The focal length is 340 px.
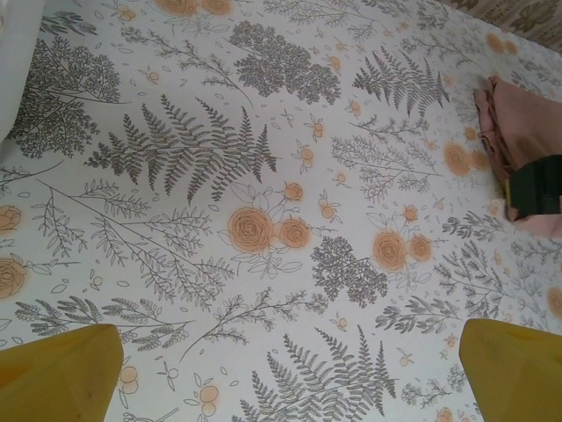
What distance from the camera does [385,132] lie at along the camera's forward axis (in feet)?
1.286

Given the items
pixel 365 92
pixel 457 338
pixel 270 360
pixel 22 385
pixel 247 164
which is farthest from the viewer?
pixel 365 92

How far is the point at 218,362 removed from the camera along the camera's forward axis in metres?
0.255

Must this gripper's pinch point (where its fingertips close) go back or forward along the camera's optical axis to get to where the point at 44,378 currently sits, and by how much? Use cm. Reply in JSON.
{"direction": "back", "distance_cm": 2.8}

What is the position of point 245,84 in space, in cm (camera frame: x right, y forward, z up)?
(-3.8, 33.6, 12.5)

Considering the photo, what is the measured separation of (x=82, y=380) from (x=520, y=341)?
99 millimetres

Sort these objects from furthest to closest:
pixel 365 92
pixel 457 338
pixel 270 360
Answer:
1. pixel 365 92
2. pixel 457 338
3. pixel 270 360

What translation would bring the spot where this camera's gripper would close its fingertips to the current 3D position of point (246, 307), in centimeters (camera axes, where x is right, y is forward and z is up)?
(-3.2, 18.1, -4.3)

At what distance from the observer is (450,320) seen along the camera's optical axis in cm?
35.1

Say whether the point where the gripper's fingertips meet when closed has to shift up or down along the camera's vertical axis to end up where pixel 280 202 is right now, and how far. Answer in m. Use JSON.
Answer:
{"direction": "up", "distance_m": 0.042}

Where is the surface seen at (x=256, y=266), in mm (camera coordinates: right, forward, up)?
(-23, 288, -46)

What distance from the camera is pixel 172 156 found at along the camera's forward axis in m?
0.286

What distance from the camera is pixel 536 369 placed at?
0.066m

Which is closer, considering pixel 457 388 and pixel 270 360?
pixel 270 360

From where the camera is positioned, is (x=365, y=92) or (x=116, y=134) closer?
(x=116, y=134)

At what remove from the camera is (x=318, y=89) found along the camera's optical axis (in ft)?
1.218

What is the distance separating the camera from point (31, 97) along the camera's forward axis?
25.7 cm

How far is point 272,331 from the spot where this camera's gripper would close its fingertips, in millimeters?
195

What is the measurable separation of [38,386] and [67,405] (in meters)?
0.011

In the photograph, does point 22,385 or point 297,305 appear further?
point 297,305

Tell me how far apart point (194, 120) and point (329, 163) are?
0.451 ft

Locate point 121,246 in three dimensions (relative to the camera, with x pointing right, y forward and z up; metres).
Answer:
(-0.120, 0.252, -0.026)

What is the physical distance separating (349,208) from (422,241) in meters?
0.094

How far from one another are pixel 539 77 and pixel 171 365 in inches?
27.41

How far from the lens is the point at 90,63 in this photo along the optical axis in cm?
28.1

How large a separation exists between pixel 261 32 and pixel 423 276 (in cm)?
31.0

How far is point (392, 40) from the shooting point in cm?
44.6
